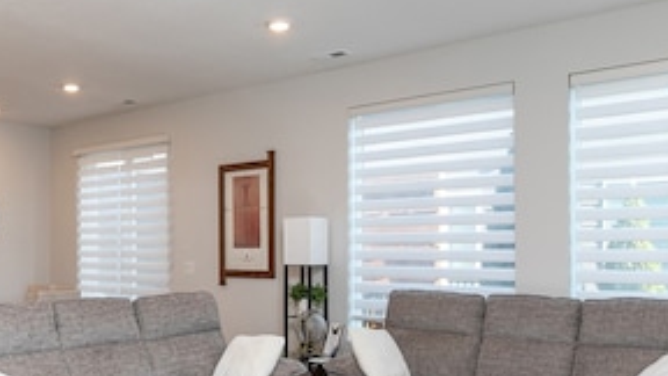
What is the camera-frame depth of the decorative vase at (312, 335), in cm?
515.2
